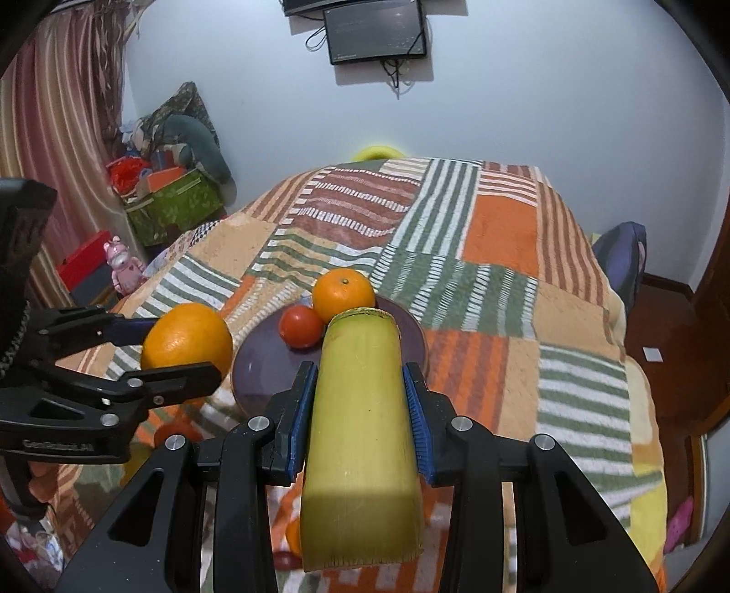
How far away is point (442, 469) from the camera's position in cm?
6.4

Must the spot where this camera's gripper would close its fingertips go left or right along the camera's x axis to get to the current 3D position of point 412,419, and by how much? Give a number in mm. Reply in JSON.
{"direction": "right", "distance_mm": 18}

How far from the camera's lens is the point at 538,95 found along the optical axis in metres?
0.712

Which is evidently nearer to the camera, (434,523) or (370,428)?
(370,428)

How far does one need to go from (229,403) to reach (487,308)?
30.4 centimetres

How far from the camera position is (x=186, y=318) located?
0.136 metres

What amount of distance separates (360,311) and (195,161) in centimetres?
159.4

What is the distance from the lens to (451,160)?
20.14 inches

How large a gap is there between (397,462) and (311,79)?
4.490 ft

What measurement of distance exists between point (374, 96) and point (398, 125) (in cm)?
16.4

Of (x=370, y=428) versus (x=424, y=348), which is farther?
(x=424, y=348)

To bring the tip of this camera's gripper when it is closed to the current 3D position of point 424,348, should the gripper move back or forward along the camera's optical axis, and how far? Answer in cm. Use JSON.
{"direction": "forward", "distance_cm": 12.0}

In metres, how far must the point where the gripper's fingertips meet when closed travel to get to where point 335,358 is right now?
0.029

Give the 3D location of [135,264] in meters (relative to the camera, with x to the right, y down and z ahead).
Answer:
(-0.781, -0.134, 0.763)

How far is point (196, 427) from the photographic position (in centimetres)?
22.2

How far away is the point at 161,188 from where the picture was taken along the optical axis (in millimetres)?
1070

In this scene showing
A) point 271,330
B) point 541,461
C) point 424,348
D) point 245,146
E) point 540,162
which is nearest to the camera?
point 541,461

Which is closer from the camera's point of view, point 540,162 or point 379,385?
point 379,385

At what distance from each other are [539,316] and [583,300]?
86 mm

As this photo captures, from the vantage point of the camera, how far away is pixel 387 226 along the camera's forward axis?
0.428 meters

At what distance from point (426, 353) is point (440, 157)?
1.095 m

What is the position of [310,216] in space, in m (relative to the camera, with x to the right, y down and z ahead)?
(-0.075, -0.138, 0.436)

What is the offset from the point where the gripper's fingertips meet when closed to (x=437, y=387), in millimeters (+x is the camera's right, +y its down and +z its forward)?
(69, 37, 102)

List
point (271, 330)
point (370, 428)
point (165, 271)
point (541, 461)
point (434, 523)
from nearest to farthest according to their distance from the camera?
point (541, 461)
point (370, 428)
point (434, 523)
point (271, 330)
point (165, 271)

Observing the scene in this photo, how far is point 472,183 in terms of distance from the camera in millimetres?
460

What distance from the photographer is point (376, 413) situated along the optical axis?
0.275ft

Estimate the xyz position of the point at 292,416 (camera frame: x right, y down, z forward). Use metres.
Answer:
(-0.020, 0.036, 0.081)
